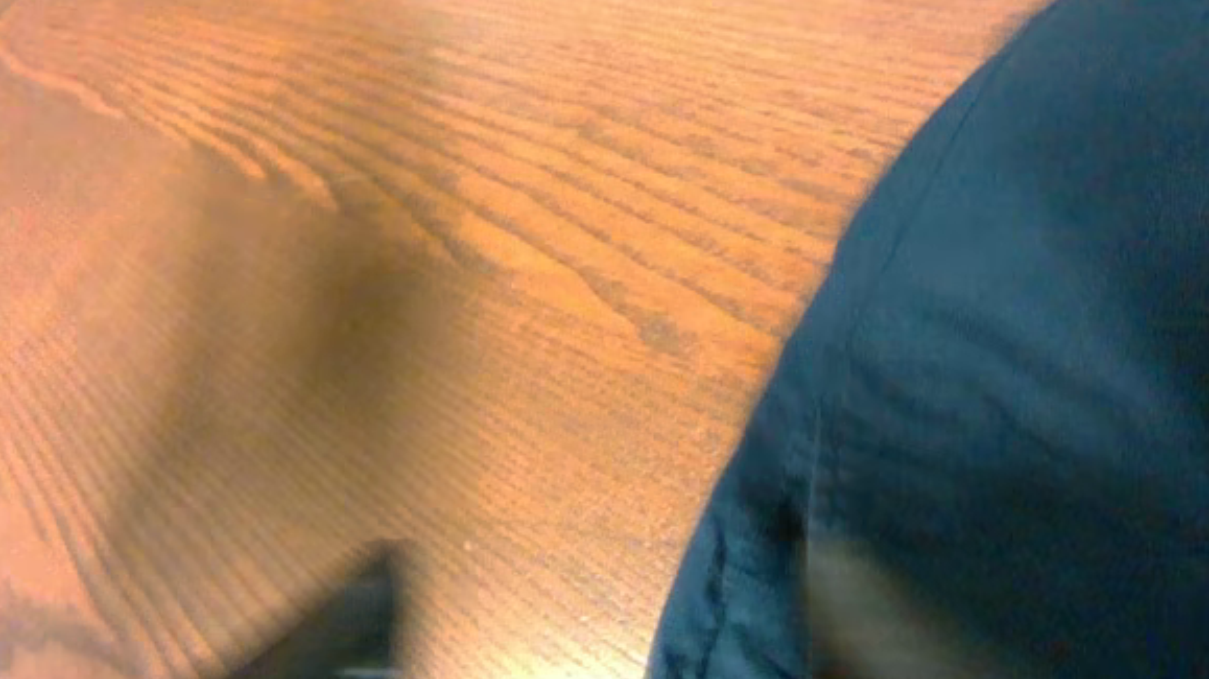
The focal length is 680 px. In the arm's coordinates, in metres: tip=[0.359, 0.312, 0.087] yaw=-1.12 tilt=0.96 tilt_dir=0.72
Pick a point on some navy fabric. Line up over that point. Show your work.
Navy fabric: at (1013, 425)
Going straight down, the gripper lands at: (732, 642)
Offset right in the picture ~ 0.072 m
Offset up in the picture ~ 0.046 m
Picture right, in the arm's axes = (cos(yaw), sin(yaw)) = (cos(-1.12), sin(-1.12)) = (0.436, -0.900)
Picture up, in the arm's axes = (-sin(yaw), cos(yaw)) = (0.900, 0.436)
Move = offset right * picture right + offset up * picture up = 0.072 * (0.436, -0.900) + 0.046 * (0.900, 0.436) = (0.073, -0.045) m
Goal = tip + move = (0.359, 0.312) + (0.073, -0.045) = (0.432, 0.267) m
Distance to move = sqrt(0.073**2 + (-0.045)**2) = 0.086 m
Lined up already (within 0.02 m)? 0.086 >= 0.02, so no
